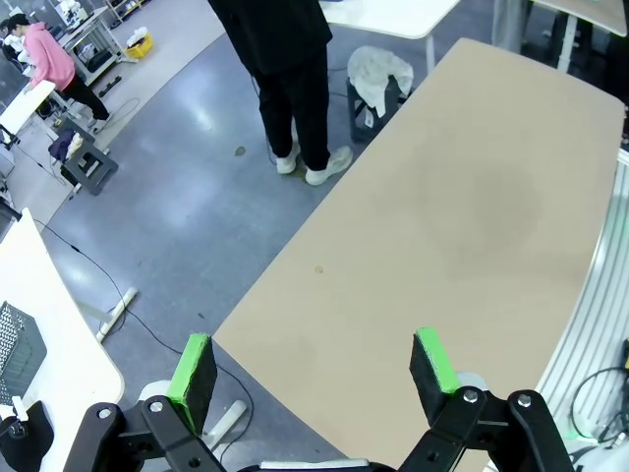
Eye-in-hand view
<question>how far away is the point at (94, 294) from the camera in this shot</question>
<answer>Maybe 2.10m.</answer>
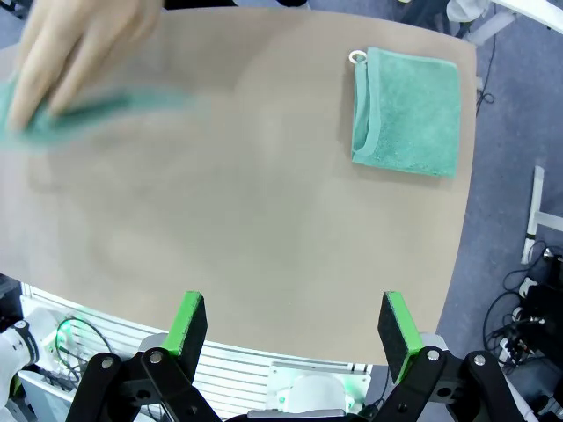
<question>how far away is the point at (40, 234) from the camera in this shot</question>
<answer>Maybe 0.56m.</answer>
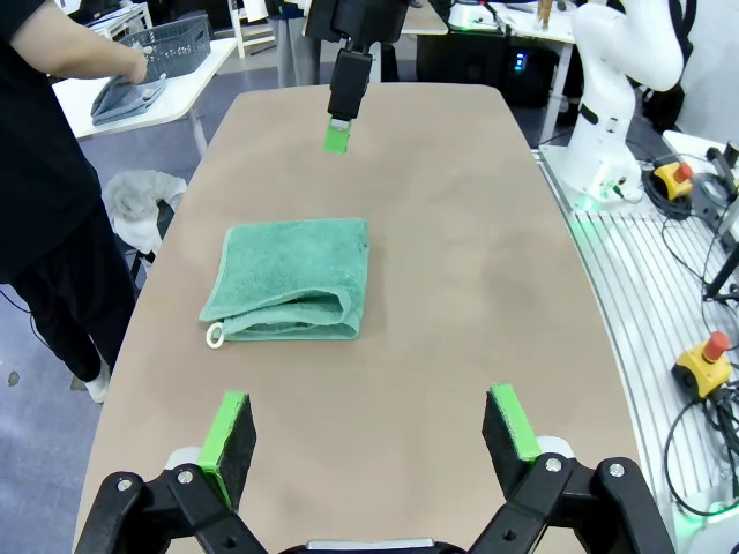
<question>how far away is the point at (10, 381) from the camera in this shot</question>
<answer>Maybe 1.36m.</answer>
